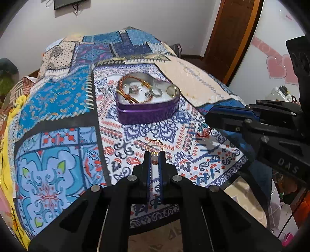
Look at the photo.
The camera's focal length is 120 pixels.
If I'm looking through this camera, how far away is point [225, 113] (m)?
Close to 0.103 metres.
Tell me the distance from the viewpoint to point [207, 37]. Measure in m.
Depth: 1.557 metres.
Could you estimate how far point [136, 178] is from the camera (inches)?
The depth is 3.1 inches.
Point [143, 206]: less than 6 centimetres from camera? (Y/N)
N.
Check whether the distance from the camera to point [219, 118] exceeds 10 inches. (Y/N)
N.
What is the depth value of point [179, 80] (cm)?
27.7 centimetres, roughly.
